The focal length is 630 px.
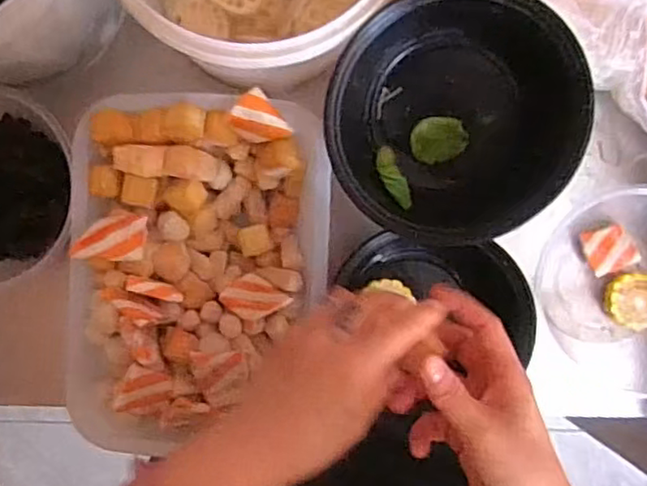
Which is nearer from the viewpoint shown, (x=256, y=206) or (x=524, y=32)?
(x=524, y=32)

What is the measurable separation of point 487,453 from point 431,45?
285mm

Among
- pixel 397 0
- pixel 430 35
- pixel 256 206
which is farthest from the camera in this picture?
pixel 256 206

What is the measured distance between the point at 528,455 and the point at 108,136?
384mm

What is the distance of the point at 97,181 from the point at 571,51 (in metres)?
0.365

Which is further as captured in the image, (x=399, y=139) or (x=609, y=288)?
(x=609, y=288)

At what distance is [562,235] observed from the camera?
1.974 ft

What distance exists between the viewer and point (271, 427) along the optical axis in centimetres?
36.2

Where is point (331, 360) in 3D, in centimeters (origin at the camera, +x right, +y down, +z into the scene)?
(0.5, 6.8, 36.7)

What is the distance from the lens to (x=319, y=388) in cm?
36.6

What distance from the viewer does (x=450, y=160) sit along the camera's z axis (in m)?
0.491

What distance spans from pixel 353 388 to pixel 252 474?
75 mm

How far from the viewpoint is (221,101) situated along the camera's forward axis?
1.719ft

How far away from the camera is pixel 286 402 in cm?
36.4

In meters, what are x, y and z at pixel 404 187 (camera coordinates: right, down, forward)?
(0.059, -0.041, 0.467)

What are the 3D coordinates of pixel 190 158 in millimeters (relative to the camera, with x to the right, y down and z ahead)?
(-108, -69, 505)

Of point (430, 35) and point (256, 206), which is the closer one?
point (430, 35)

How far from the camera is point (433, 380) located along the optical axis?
1.305 ft

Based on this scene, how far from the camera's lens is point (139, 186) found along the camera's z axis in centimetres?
51.1

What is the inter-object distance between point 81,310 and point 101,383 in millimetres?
64

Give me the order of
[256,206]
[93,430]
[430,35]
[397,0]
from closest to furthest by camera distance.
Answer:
[397,0], [430,35], [93,430], [256,206]

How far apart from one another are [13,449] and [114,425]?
1.142 metres

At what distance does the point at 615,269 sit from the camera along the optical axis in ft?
1.919
